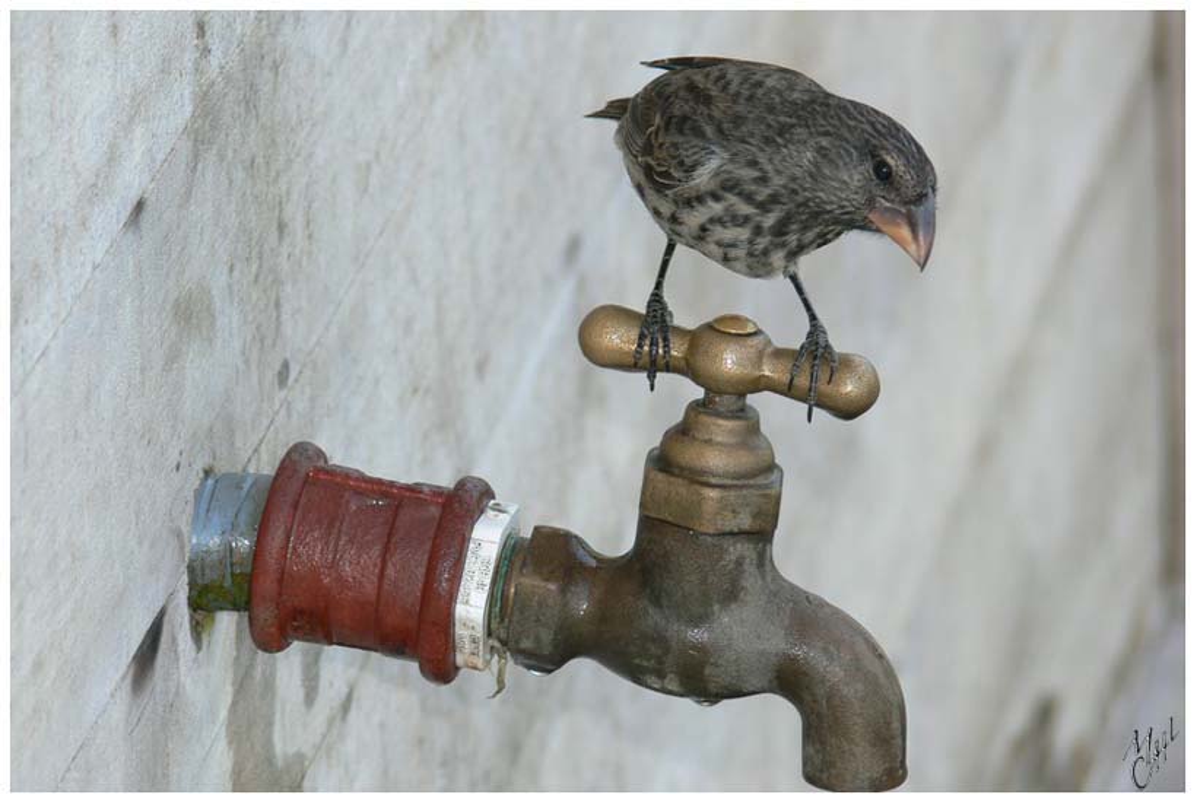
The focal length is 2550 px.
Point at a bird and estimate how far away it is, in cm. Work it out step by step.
Location: (767, 181)
Edge pixels: (589, 114), (933, 231)
Size in the image = √((933 − 589)² + (231 − 114)²) = 363 px
Real size ≈ 8.2 cm
Distance from the camera = focal length × real size ÷ size in the image = 2550 × 8.2 ÷ 363 = 57.6 cm
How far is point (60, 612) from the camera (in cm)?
45.7
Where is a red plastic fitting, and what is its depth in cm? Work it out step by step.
Location: (361, 562)
Edge pixels: (259, 544), (460, 577)
Size in the image = √((460 − 259)² + (577 − 544)²) = 204 px
Real size ≈ 4.1 cm
Distance from the camera = focal length × real size ÷ size in the image = 2550 × 4.1 ÷ 204 = 51.2 cm
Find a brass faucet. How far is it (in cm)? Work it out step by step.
Location: (568, 587)
Edge pixels: (194, 534), (872, 639)
Size in the image = √((872 − 194)² + (639 − 534)²) = 686 px
Real size ≈ 13.7 cm
Distance from the camera = focal length × real size ÷ size in the image = 2550 × 13.7 ÷ 686 = 50.9 cm
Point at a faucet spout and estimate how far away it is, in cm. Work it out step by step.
Location: (713, 638)
Edge pixels: (511, 559), (905, 717)
Size in the image = √((905 − 511)² + (717 − 559)²) = 424 px
Real size ≈ 8.5 cm
Distance from the camera = focal length × real size ÷ size in the image = 2550 × 8.5 ÷ 424 = 51.1 cm
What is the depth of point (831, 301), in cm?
82.9
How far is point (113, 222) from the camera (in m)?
0.457
